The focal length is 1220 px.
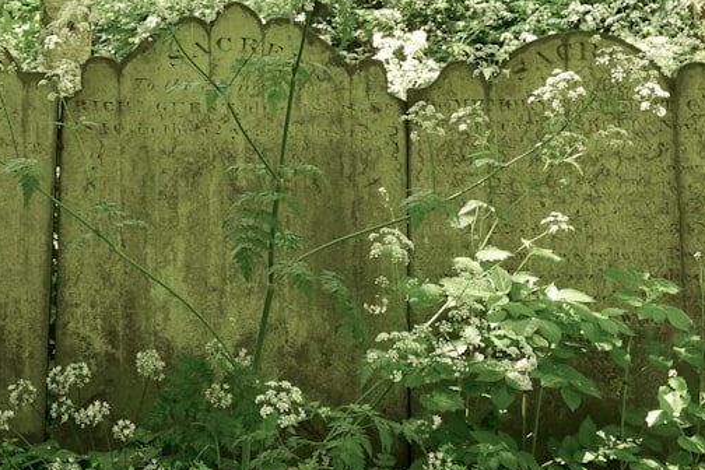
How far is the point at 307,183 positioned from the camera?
4663mm

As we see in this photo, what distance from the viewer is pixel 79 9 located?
387cm

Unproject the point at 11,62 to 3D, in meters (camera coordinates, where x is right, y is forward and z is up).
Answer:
(-1.26, 4.42, 0.64)

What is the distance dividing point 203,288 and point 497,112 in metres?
1.32

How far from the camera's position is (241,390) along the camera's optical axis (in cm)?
378

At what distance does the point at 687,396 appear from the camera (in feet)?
15.0

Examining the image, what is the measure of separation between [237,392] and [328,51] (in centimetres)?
149

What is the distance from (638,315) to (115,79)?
2129mm

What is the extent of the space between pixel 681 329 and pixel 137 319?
6.51 ft

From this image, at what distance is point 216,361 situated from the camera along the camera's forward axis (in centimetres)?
417

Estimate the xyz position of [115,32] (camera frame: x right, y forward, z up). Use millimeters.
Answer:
(-1956, 9909, 1672)

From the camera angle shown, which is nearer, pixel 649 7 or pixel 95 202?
pixel 95 202

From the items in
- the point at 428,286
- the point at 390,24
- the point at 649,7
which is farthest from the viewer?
the point at 649,7

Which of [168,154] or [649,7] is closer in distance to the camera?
[168,154]

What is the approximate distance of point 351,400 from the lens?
15.3 ft

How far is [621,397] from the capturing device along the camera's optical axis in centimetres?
478

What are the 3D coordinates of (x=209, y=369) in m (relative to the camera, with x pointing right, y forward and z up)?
(-0.48, 4.08, -0.45)

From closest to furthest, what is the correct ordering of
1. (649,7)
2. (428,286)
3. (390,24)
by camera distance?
(428,286), (390,24), (649,7)

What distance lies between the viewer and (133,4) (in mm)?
10307

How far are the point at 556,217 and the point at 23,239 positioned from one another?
6.42ft

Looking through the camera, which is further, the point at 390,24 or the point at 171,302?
the point at 390,24

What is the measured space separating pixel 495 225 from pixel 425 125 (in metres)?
0.62

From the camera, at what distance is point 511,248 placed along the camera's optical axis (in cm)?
482
